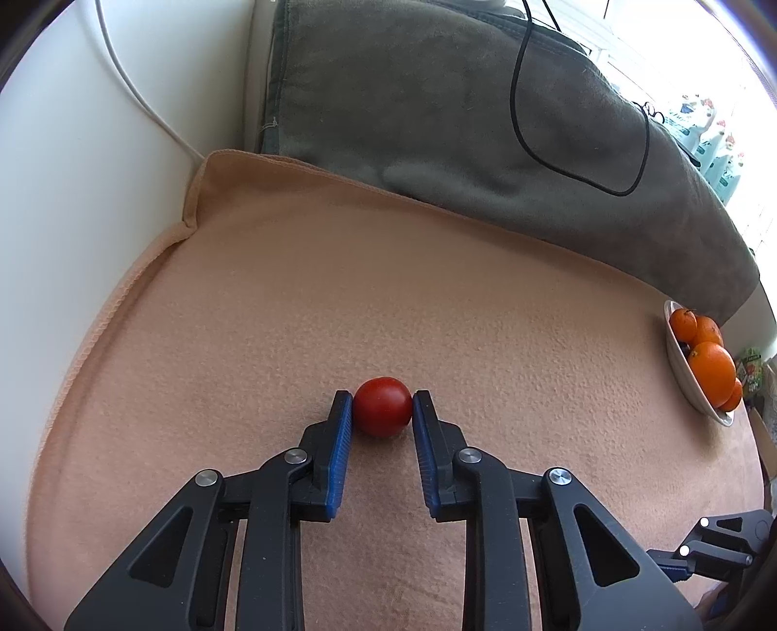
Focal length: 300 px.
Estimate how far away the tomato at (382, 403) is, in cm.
12.3
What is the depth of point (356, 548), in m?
0.088
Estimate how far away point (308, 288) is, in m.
0.167
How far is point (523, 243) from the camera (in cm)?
25.0
